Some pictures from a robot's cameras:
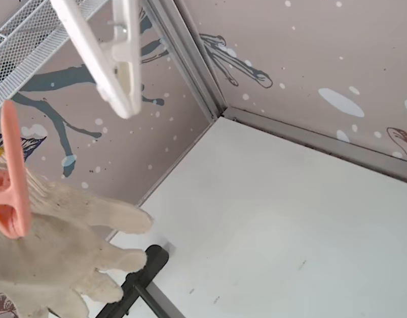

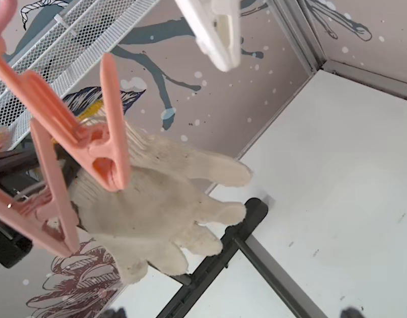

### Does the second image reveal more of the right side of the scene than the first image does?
No.

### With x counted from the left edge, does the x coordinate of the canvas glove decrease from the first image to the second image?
No.

